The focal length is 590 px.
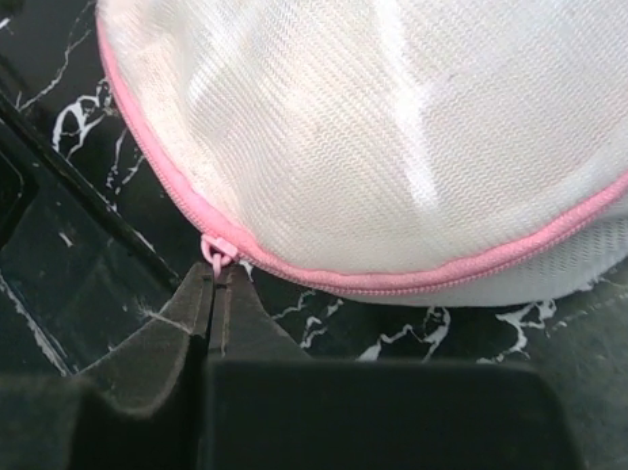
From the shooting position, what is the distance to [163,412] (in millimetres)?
47

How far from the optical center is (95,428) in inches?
1.49

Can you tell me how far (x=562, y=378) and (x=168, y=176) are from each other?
140 mm

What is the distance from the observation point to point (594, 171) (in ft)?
0.386

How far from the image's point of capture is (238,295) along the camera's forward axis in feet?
0.385

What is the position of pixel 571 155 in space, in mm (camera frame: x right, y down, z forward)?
(49, -15, 117)

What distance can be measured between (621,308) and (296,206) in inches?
4.79

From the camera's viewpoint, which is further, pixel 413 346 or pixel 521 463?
pixel 413 346

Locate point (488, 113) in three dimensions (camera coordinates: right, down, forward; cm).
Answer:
(3.3, -2.4, 11.7)

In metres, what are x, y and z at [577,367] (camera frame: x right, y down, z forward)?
(0.082, 0.041, 0.196)

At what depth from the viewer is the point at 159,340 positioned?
91 mm

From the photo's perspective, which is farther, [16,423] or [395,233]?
[395,233]

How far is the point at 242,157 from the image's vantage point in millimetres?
132

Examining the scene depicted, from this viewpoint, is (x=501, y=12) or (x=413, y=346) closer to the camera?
(x=501, y=12)

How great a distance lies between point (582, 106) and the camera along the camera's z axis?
115mm

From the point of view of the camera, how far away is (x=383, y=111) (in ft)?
0.393

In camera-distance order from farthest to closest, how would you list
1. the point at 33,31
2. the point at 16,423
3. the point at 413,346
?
the point at 33,31, the point at 413,346, the point at 16,423

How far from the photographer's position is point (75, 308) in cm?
28.4

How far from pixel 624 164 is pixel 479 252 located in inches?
1.22

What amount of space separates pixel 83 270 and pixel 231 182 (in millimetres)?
183

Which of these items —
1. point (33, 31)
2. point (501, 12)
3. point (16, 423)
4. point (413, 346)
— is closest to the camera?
point (16, 423)
